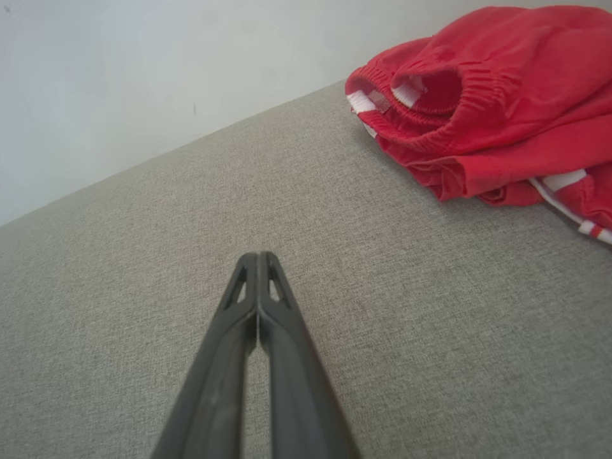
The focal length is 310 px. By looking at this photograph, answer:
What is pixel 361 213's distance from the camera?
0.192 meters

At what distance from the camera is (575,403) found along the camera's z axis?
0.369ft

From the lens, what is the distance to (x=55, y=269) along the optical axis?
20.8 centimetres

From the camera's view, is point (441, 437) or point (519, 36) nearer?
point (441, 437)

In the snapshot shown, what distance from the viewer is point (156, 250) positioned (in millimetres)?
205

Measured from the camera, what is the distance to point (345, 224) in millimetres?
189

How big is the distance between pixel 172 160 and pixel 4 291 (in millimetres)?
184

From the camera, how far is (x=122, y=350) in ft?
0.508

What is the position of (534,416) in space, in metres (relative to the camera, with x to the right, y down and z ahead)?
(0.077, 0.063, 0.112)

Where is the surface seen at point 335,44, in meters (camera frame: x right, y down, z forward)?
(0.043, -0.274, 0.469)

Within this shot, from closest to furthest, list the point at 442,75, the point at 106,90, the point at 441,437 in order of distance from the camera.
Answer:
the point at 441,437, the point at 442,75, the point at 106,90

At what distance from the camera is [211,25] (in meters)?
0.426

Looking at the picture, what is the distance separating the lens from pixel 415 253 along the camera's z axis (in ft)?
0.545

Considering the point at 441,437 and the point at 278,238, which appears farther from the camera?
the point at 278,238

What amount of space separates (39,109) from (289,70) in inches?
16.08

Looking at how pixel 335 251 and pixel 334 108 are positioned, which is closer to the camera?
pixel 335 251

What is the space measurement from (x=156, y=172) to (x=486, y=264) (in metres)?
0.283

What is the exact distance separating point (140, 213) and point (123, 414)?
156 millimetres

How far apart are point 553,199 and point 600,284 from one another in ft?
0.142

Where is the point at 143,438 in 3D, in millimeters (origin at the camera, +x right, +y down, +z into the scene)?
(-69, 90, 126)

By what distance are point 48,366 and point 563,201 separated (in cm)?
27.5

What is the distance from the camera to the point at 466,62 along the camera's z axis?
0.138m

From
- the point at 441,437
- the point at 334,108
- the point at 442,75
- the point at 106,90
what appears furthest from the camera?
the point at 106,90
